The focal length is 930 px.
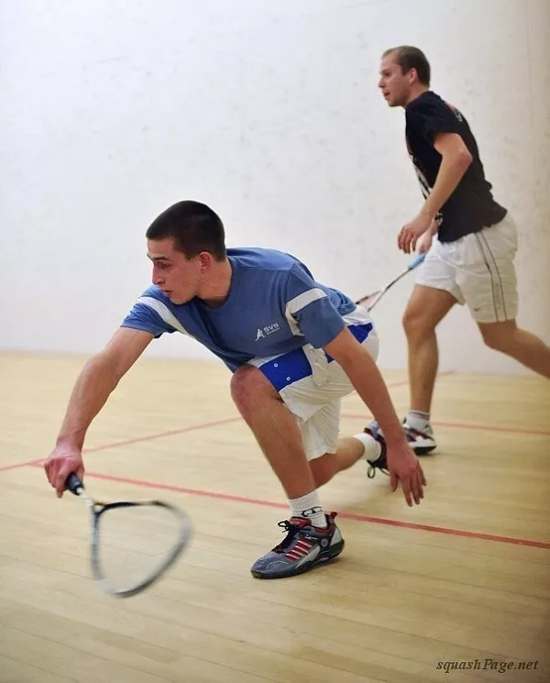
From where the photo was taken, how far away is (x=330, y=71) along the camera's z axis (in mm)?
4832

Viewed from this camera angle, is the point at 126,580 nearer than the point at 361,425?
Yes

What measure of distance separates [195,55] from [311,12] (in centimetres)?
86

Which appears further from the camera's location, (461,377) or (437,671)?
(461,377)

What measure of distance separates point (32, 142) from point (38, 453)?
13.0 feet

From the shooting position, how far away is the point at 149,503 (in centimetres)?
136

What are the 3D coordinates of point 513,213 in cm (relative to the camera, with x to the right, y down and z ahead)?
(111, -60, 432)

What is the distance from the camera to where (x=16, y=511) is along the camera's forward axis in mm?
2250

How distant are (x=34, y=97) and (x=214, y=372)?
8.66ft

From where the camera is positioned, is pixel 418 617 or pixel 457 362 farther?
pixel 457 362

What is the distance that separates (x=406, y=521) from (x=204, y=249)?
0.79 meters

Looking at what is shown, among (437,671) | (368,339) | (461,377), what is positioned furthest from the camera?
(461,377)

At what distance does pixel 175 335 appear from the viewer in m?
5.75

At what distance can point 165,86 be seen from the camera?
558cm

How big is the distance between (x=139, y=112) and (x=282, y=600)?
15.3 feet

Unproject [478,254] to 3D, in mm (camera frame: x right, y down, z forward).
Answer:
(591, -252, 2680)

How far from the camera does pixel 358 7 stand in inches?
184

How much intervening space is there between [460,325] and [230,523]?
8.93 feet

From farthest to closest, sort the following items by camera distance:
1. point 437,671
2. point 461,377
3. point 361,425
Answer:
point 461,377 > point 361,425 > point 437,671

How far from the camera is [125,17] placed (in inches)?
227

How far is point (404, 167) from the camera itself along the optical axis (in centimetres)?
466

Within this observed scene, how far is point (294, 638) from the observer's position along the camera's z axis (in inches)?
54.0

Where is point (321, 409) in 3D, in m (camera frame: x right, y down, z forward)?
(0.10, 0.15, 2.00)
